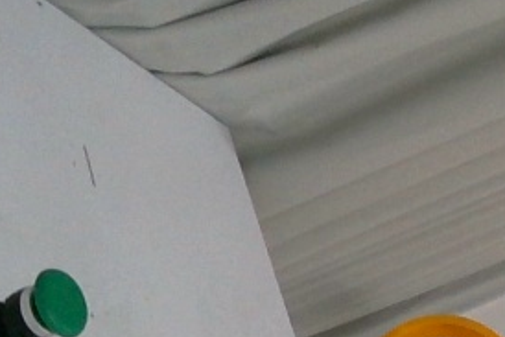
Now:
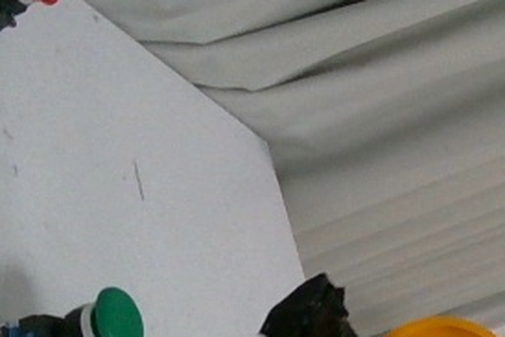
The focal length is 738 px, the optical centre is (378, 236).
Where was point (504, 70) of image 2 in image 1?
[461, 46]
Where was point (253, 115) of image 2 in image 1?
[210, 99]
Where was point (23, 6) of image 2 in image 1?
out of view
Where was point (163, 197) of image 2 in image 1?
[116, 183]
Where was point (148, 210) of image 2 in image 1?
[100, 196]
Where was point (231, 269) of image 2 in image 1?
[191, 254]
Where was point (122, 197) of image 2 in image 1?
[72, 183]
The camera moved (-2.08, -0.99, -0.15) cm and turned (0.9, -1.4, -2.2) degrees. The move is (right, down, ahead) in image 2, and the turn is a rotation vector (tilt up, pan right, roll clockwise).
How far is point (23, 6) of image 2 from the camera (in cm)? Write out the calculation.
In image 1: out of view, so can't triangulate
Depth by eye ~ 42.9 cm
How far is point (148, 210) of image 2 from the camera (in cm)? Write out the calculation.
In image 1: (100, 196)
Lens distortion: small
Corrected for the turn = (100, 196) rotated by (-0.9, 1.4, 2.2) degrees = (122, 198)
Parallax in x = 122 - 148 = -26 px
Pixels from centre = 122 - 378 = -256 px
Depth = (focal length * move right - pixels from centre * move ahead) / parallax = (738 * (-2.08) - (-256) * (-0.15)) / (-26) = (-1535.04 - 38.4) / (-26) = -1573.44 / (-26) = 60.5 cm
